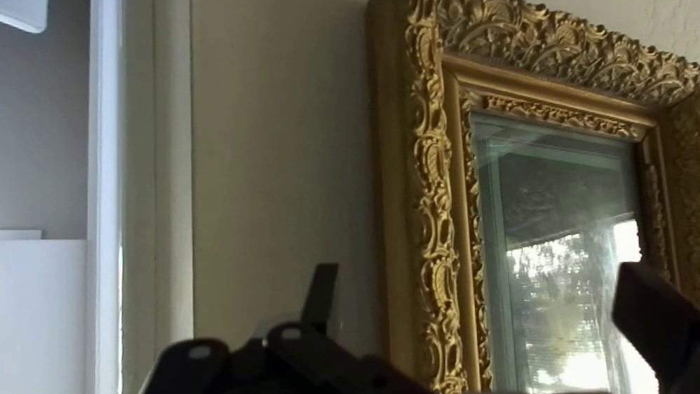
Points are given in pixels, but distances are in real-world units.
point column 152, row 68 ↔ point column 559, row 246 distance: 307 millimeters.
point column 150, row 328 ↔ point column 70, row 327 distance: 975 millimeters.
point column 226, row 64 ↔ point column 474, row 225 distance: 157 millimeters.
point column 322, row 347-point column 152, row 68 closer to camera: Point column 322, row 347.
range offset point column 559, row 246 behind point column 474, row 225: 45 millimeters.
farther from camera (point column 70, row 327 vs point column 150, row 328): Point column 70, row 327.
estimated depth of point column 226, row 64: 264 millimeters.
